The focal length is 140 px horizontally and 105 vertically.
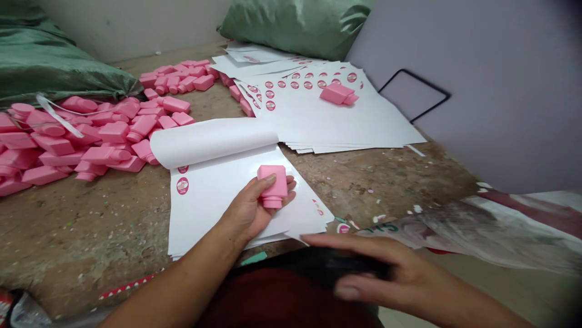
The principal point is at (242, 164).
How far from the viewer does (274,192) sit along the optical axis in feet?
0.70

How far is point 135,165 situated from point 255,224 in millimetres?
309

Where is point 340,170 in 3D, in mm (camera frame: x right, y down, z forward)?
(199, 17, 288)

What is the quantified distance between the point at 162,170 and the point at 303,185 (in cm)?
31.3

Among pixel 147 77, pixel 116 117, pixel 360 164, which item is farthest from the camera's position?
pixel 147 77

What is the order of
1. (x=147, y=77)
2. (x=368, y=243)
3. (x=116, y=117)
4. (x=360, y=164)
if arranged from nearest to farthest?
(x=368, y=243) < (x=360, y=164) < (x=116, y=117) < (x=147, y=77)

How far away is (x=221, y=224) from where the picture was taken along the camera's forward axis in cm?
18.8

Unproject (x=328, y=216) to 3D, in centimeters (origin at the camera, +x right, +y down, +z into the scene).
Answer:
(14.5, 11.6, 23.8)

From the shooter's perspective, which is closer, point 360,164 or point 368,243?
point 368,243

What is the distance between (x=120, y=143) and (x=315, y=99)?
515 millimetres

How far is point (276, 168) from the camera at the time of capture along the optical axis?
229 millimetres

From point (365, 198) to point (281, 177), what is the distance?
170 mm

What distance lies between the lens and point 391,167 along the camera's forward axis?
0.28m

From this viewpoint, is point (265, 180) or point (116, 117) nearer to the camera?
point (265, 180)

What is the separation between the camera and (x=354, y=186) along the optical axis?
0.27 meters

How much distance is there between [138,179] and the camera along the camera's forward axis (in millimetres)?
327

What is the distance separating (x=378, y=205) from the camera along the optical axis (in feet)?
0.80

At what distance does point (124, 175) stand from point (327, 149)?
473 mm

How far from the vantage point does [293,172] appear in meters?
0.29

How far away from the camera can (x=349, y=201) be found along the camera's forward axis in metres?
0.25

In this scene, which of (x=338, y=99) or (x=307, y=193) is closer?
(x=307, y=193)

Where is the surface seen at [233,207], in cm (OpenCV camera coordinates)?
(-1.2, 7.8, 19.4)

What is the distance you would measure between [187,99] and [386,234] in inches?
38.47
